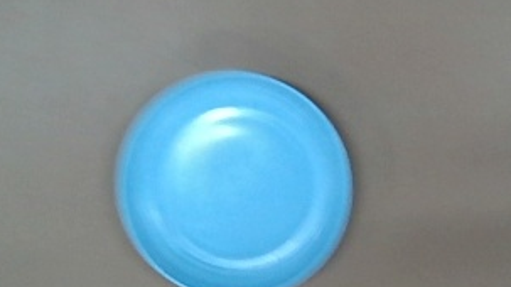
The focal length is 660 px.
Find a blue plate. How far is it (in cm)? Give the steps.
Location: (231, 183)
Edge pixels: (115, 185), (351, 185)
Apparent size = 351 - 115 = 236 px
True size ~ 20.4 cm
Depth = focal length * true size / apparent size = 660 * 20.4 / 236 = 57.1 cm
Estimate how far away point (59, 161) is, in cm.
58.5
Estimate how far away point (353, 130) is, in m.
0.590
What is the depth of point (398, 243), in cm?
60.0
